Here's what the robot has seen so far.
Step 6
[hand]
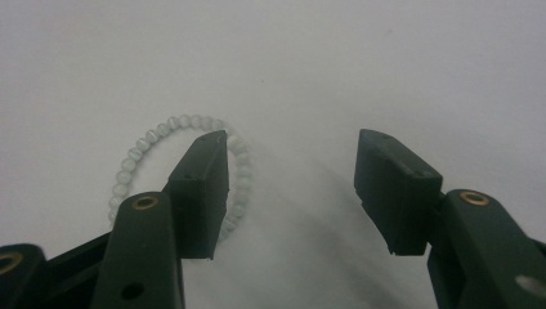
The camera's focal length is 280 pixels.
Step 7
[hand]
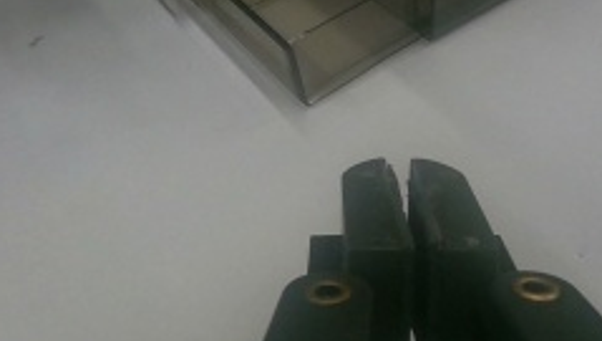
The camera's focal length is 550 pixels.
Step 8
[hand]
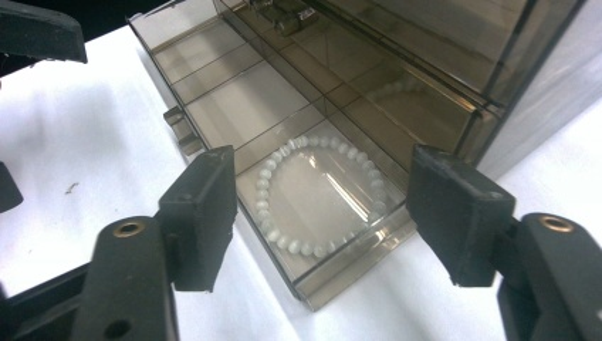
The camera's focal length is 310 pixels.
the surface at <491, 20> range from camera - 2.7 inches.
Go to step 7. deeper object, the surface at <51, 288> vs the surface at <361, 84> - The surface at <361, 84>.
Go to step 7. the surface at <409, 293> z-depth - 3.1 inches.
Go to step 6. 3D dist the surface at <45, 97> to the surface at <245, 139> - 4.7 inches.
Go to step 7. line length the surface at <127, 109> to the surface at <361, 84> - 4.1 inches.
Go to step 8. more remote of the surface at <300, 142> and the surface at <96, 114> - The surface at <96, 114>.
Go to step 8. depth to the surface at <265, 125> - 7.3 inches.
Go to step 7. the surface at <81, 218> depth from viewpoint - 8.6 inches.
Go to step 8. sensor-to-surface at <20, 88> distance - 9.6 inches.
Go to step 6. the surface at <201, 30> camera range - 7.0 inches.
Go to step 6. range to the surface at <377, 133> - 3.7 inches.
